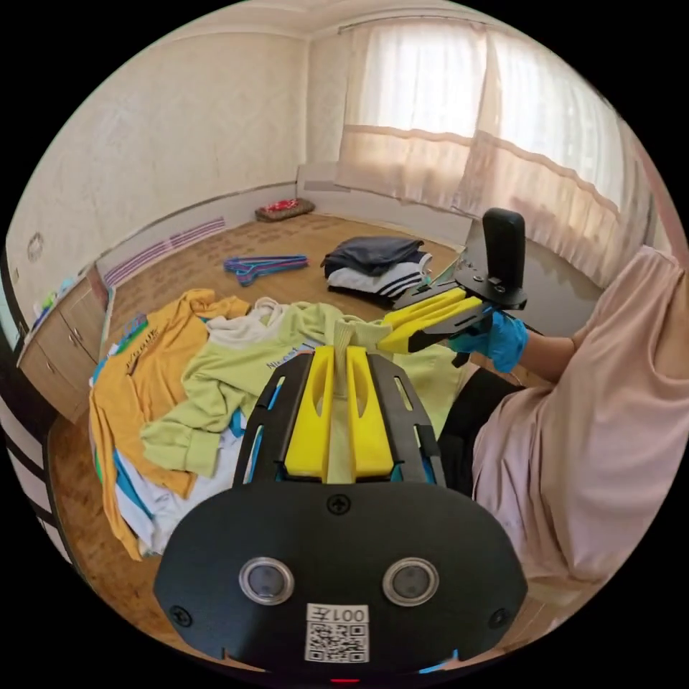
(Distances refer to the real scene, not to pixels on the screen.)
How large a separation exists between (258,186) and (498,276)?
8.659 ft

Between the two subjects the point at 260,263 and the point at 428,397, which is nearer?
the point at 428,397

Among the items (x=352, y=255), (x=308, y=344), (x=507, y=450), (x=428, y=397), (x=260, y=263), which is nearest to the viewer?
(x=507, y=450)

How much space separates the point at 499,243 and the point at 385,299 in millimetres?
599

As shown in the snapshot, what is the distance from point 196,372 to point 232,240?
1.62 meters

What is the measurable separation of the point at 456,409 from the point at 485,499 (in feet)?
0.72

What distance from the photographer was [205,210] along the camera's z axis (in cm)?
146.8

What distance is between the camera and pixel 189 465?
0.32 m

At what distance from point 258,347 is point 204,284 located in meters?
0.75

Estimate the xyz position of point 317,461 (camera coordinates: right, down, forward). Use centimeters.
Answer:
(-1.0, 3.9, 6.3)

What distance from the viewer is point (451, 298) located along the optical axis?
0.561 feet

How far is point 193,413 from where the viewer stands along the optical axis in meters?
0.38

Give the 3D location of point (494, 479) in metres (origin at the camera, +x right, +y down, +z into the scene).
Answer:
(0.232, 0.209, 0.227)

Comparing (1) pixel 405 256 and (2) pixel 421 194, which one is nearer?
(1) pixel 405 256

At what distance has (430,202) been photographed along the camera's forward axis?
1.39 metres

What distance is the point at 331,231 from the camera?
152.6 centimetres

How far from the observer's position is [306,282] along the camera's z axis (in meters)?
0.91

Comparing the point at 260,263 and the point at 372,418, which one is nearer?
the point at 372,418

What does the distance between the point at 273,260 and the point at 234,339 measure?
65.3cm

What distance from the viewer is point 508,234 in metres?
0.14

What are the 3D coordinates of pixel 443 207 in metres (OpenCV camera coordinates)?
(0.816, -1.191, 1.358)

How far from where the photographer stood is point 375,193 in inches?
64.15

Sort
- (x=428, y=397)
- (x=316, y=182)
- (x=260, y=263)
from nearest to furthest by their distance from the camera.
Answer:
(x=428, y=397) → (x=260, y=263) → (x=316, y=182)
